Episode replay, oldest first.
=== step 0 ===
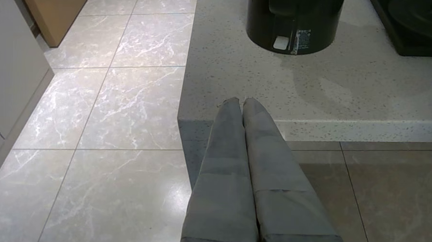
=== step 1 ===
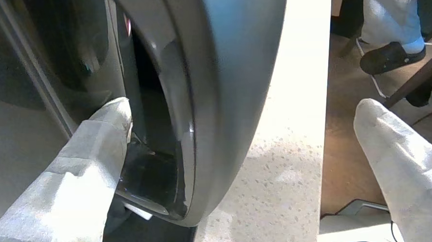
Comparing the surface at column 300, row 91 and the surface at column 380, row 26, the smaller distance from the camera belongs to the surface at column 300, row 91.
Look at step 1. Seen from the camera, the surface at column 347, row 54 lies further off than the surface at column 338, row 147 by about 25 cm.
